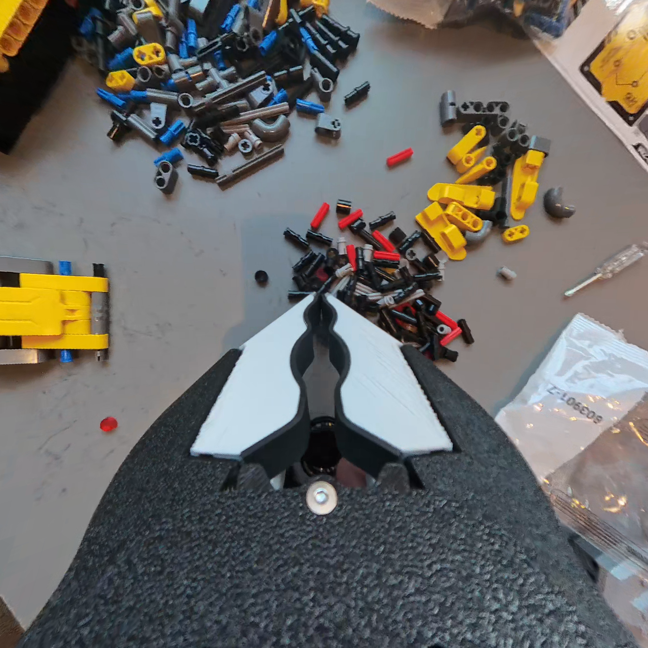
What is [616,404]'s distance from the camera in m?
0.153

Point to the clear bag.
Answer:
(578, 403)

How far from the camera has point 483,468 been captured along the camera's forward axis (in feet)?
0.199

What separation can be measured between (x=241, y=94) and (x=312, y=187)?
0.060 m

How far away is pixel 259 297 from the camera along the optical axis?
164 mm

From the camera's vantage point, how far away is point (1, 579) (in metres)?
0.161

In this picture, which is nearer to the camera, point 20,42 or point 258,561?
point 258,561

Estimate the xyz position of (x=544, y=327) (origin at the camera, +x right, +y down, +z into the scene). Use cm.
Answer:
(14.5, 0.2, 17.9)

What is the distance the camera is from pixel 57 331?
0.144m

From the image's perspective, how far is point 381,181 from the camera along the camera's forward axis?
166mm

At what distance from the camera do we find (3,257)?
0.140 metres

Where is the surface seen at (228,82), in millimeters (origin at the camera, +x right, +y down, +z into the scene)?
(-53, -133, 150)

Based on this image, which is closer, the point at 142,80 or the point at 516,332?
the point at 142,80

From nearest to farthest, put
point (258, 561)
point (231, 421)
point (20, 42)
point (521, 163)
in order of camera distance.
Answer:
1. point (258, 561)
2. point (231, 421)
3. point (20, 42)
4. point (521, 163)

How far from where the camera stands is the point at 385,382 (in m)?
0.083

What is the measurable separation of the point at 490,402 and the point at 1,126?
1.035 feet

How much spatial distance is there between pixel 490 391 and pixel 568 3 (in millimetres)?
231

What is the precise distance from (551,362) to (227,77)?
0.255 meters
